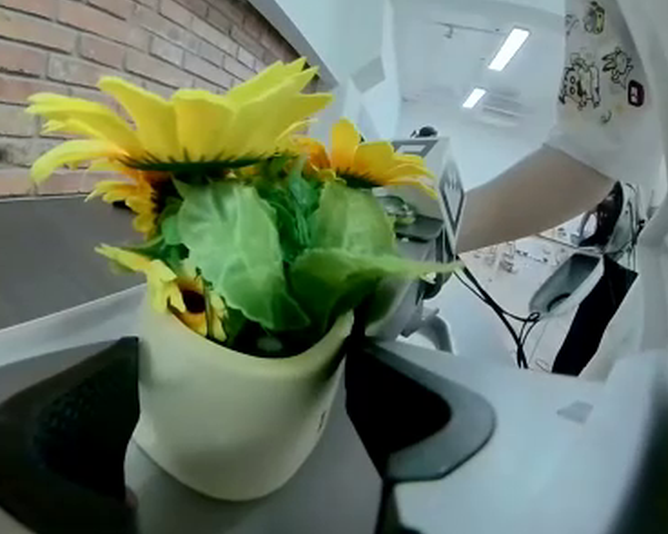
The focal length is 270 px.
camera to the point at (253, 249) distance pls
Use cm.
~9.2 cm
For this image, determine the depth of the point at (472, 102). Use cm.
~464.7 cm
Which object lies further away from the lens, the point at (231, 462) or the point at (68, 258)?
The point at (68, 258)
